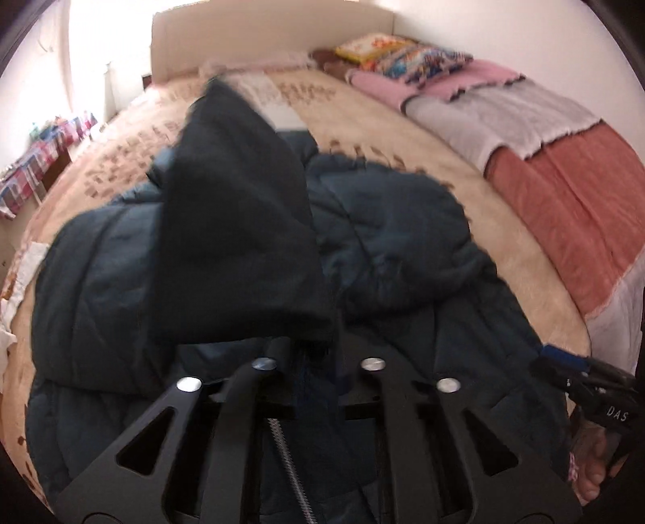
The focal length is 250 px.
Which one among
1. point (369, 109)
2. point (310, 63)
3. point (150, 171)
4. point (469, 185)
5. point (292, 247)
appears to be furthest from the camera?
point (310, 63)

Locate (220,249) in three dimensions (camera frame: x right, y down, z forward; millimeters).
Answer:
(-32, -3, 76)

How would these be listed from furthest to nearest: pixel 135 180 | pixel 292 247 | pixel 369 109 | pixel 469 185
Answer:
pixel 369 109
pixel 469 185
pixel 135 180
pixel 292 247

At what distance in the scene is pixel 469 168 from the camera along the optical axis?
1.466 ft

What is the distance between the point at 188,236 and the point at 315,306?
0.051 m

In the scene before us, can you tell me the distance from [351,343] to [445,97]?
86.0 centimetres

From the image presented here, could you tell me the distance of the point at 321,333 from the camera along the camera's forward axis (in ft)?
0.301

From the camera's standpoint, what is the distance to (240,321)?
0.077m

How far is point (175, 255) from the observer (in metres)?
0.069

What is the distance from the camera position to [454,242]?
23.4cm

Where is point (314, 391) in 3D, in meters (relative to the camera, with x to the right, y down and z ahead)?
(-0.003, 0.088, 0.145)

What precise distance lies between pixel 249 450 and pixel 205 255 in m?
0.059

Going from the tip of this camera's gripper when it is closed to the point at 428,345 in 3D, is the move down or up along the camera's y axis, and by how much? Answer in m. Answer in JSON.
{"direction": "down", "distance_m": 0.037}

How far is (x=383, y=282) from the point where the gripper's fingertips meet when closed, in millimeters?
89

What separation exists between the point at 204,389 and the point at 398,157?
0.468 m

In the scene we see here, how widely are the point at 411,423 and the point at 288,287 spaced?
6.1 centimetres

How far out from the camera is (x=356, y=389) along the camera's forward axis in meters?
0.069

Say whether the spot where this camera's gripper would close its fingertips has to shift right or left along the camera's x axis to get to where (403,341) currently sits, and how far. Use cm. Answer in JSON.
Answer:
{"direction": "right", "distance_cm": 6.8}

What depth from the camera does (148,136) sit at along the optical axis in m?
0.450

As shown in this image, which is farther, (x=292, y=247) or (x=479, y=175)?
(x=479, y=175)

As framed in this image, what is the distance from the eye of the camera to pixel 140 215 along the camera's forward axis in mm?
230

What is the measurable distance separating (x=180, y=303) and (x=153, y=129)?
67.2cm

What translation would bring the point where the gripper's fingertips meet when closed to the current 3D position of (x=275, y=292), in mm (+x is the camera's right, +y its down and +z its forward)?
(-15, -23, -46)

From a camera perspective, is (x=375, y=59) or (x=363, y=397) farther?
(x=375, y=59)

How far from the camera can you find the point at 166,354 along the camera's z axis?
14.6 cm

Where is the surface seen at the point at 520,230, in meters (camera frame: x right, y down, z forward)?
(0.367, -0.050, 0.335)

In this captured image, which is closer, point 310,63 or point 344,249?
point 344,249
